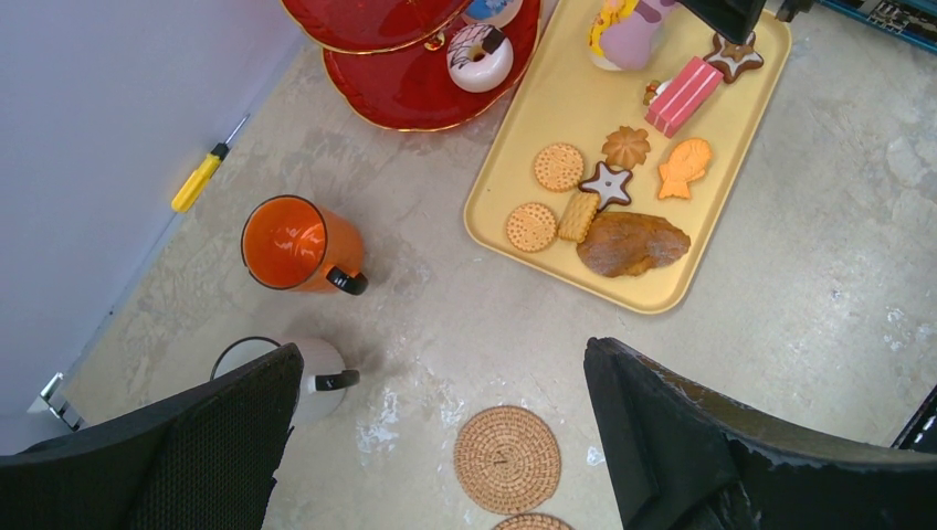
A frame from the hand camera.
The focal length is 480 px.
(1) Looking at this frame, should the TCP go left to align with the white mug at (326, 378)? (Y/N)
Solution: Y
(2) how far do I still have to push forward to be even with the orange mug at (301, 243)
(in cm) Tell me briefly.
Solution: 26.9 centimeters ahead.
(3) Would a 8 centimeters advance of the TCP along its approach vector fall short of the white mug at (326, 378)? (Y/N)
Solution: Y
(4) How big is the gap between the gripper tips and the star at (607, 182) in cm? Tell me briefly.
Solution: Around 34.6 centimeters to the star at (607, 182).
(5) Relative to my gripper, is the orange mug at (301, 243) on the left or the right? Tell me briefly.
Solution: Pretty sure it's left.
